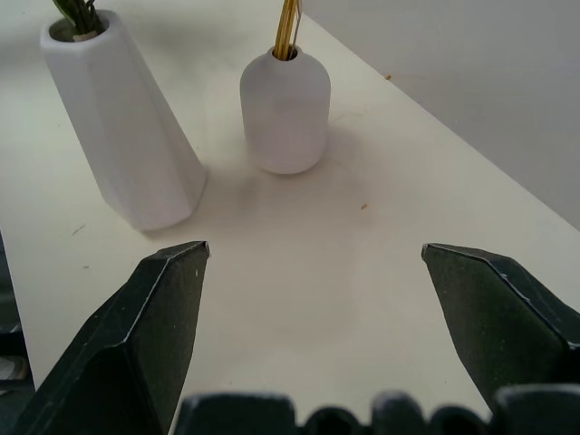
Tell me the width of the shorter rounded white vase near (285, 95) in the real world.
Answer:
6.5 centimeters
